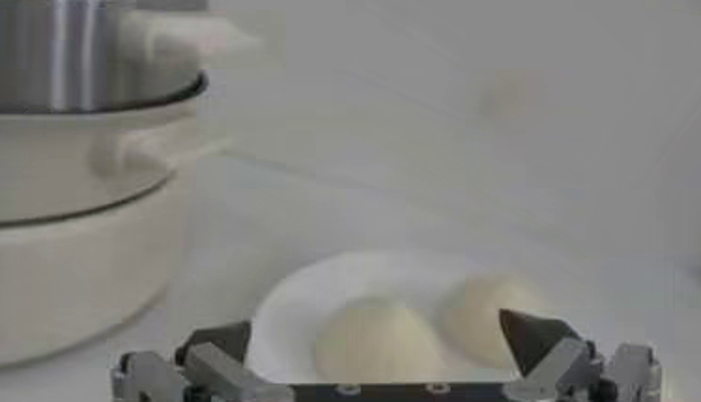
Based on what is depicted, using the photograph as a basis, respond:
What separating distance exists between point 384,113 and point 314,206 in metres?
0.129

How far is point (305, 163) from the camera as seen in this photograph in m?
0.698

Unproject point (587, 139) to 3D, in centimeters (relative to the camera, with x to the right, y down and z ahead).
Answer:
(25.1, -6.5, 64.9)

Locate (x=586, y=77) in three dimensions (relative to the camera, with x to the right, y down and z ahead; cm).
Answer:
(24.4, -12.8, 63.4)

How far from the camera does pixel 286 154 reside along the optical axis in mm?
698

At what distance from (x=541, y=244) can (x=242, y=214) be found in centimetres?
33.1

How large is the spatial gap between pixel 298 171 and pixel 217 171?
9.0 centimetres

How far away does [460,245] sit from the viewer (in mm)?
677

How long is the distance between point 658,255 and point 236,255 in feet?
1.509

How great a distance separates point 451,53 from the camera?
646mm

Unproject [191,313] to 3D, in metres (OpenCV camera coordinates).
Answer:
(-0.107, 0.076, 0.418)

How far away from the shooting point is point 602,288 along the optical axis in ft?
2.071

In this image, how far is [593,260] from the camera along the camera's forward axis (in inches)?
26.84

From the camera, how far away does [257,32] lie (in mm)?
673

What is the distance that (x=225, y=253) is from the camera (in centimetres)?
52.1

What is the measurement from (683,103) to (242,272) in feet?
1.558

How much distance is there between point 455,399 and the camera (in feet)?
0.532

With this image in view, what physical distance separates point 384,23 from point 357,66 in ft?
0.173
